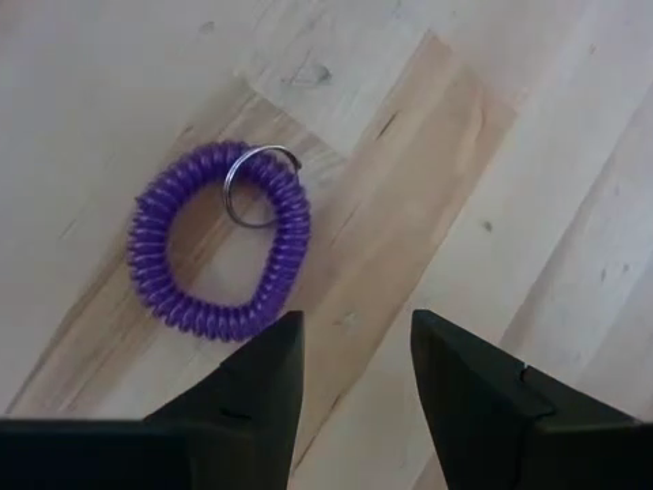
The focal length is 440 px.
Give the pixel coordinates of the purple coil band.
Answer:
(219, 241)

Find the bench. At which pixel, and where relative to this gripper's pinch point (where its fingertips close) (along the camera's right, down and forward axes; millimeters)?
(535, 164), offset (65, -49, 46)

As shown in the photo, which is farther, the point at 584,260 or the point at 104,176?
the point at 584,260

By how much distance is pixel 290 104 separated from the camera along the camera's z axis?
125 millimetres

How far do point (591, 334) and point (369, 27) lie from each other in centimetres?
14.6

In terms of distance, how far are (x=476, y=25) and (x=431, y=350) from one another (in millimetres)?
107

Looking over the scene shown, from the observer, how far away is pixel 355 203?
136mm

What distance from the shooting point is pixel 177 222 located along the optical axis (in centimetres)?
12.0

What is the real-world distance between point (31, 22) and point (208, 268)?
0.073 meters

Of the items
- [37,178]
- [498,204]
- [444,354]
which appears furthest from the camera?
[498,204]

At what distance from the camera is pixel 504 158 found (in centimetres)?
15.1

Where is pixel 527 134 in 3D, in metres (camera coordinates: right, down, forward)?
(0.069, -0.038, 0.153)

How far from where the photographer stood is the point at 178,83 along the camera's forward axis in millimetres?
115

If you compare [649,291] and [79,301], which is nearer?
[79,301]

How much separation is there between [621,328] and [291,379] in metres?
0.165

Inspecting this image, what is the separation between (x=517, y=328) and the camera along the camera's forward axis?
6.48 inches

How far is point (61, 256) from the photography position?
0.112 meters

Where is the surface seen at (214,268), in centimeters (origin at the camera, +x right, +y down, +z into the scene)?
(-3.2, 0.7, 12.5)

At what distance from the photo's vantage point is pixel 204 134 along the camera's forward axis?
0.119m
